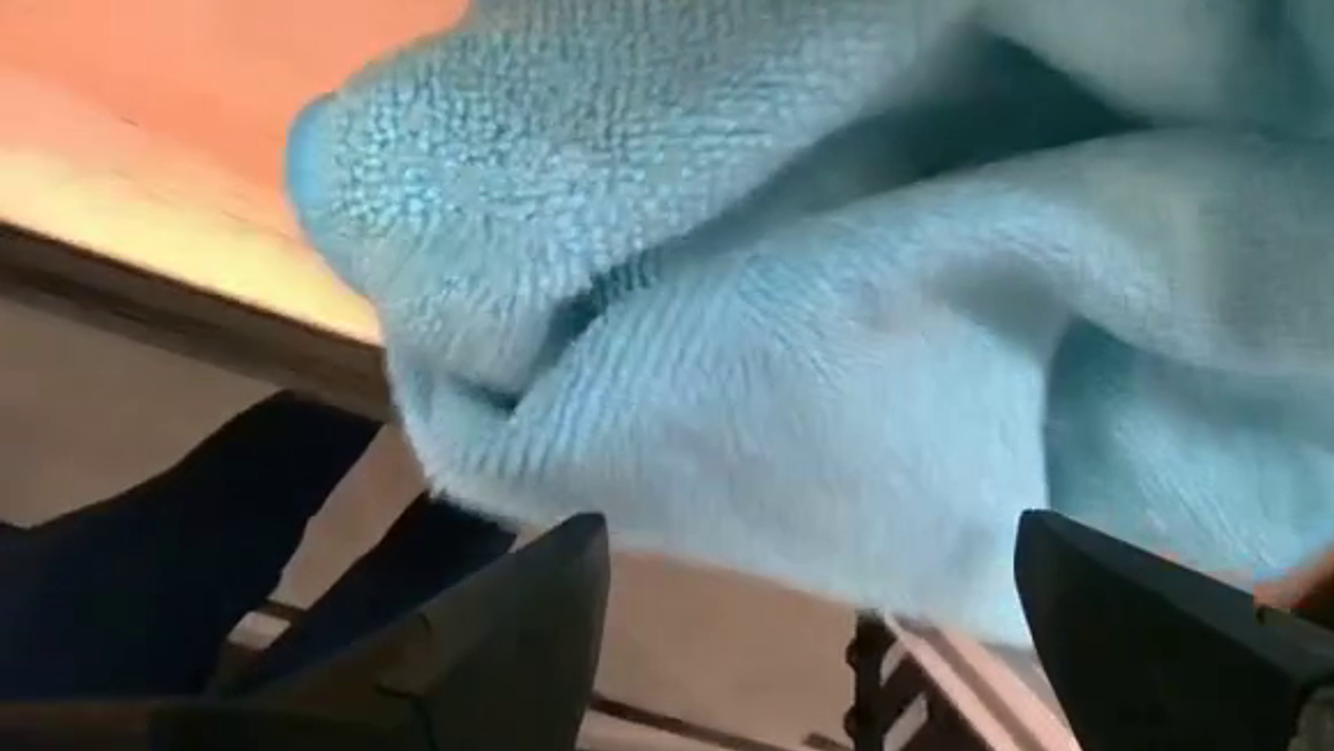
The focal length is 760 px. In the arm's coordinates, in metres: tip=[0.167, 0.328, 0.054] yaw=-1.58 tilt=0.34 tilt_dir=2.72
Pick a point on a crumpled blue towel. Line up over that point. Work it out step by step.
Crumpled blue towel: pixel (925, 300)
Spot straight below the gripper: (826, 473)
Error right in the picture ≈ 0.013 m
Error up in the picture ≈ 0.026 m
Picture right, in the arm's axes = (cos(yaw), sin(yaw)) = (cos(-1.58), sin(-1.58)) = (-0.009, -1.000)
Picture up, in the arm's axes = (-sin(yaw), cos(yaw)) = (1.000, -0.009)
Move = error right · picture right + error up · picture up = 0.013 · (-0.009, -1.000) + 0.026 · (1.000, -0.009) = (0.026, -0.013) m
Target = tip + move = (0.167, 0.328) + (0.026, -0.013) = (0.193, 0.315) m
Length of the move = √(0.026² + (-0.013)²) = 0.029 m
Lined up to begin with (within 0.02 m)? 0.029 ≥ 0.02, so no
